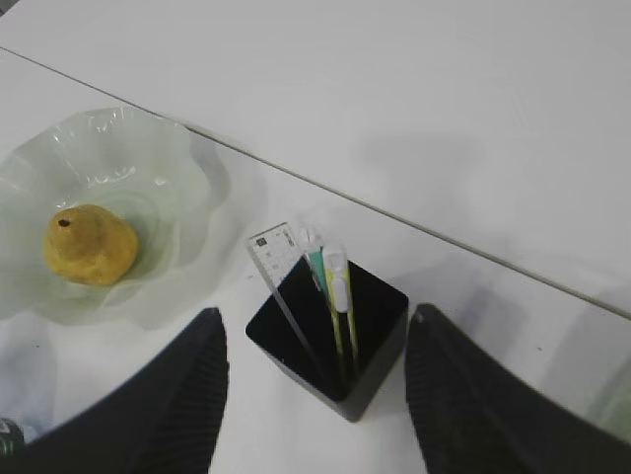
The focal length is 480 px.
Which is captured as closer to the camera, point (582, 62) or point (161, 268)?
point (161, 268)

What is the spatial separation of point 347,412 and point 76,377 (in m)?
0.244

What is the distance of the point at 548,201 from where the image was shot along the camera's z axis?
41.1 cm

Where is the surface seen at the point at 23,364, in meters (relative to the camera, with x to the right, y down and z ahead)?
(-0.253, 0.126, 0.420)

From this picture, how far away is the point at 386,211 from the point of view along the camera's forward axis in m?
0.434

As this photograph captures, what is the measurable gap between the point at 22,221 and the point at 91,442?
0.466 m

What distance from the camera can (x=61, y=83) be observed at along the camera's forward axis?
0.590 metres

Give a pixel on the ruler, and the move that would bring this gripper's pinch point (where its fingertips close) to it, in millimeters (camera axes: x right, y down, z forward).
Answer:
[281,272], offset (-21, 8, 178)

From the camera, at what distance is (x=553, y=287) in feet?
1.238

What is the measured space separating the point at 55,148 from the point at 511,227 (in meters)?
0.428

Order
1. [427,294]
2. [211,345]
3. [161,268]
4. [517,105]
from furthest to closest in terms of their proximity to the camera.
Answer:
[517,105]
[161,268]
[427,294]
[211,345]

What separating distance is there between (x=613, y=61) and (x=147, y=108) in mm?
483

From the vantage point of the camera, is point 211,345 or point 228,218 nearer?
point 211,345

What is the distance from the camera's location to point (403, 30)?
1.768 feet

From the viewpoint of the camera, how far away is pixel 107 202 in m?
0.483

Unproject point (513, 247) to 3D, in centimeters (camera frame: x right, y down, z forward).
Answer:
(16.0, 2.4, 39.8)

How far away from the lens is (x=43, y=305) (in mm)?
389

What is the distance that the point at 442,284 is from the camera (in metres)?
0.393
